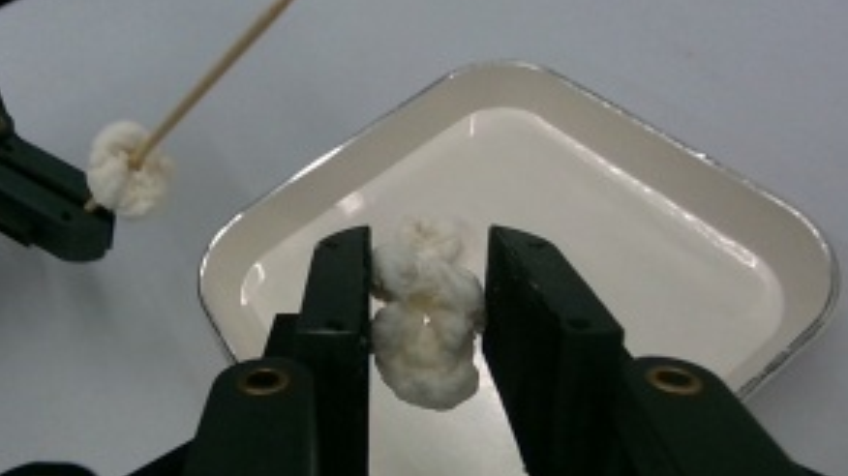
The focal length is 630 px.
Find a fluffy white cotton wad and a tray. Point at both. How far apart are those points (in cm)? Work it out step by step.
Fluffy white cotton wad: pixel (129, 187), depth ≈ 16.4 cm
Tray: pixel (503, 149), depth ≈ 23.7 cm
Offset in the image plane ≈ 11.4 cm
Depth offset = 23.7 − 16.4 = 7.3 cm
Distance = √(offset in the image plane² + depth offset²) = √(11.4² + 7.3²) = 13.5 cm
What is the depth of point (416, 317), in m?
0.092
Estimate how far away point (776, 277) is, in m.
0.177
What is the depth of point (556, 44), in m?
0.271
